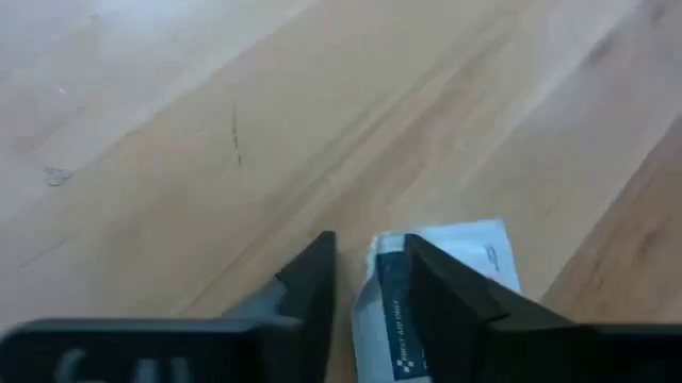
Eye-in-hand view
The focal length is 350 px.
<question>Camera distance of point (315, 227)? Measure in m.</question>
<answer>0.110 m</answer>
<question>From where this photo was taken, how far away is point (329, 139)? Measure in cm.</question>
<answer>11.7 cm</answer>
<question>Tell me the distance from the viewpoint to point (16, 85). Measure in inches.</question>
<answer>4.3 in</answer>
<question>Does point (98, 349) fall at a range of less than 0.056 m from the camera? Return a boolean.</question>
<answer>true</answer>
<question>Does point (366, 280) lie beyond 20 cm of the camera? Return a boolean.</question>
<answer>false</answer>
